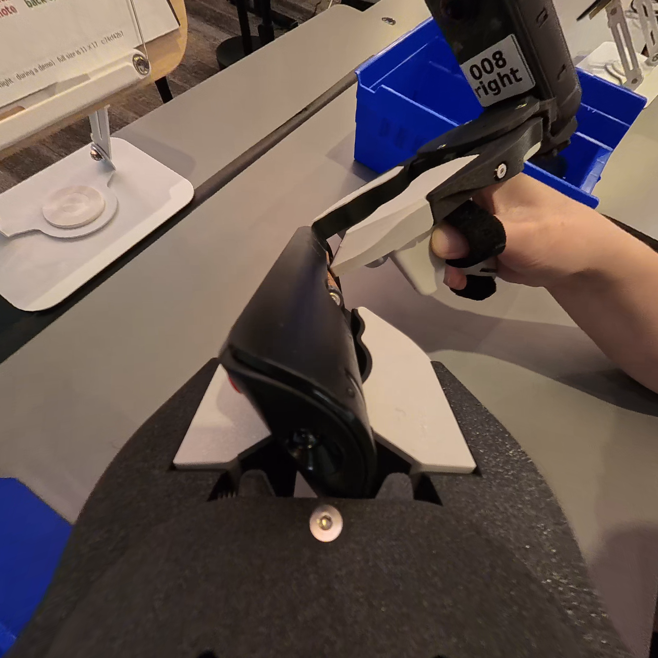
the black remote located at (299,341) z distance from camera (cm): 5.8
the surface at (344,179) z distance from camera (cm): 38.2
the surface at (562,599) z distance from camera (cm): 4.4
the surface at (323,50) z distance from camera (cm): 50.1
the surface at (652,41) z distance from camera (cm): 58.8
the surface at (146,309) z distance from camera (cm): 28.7
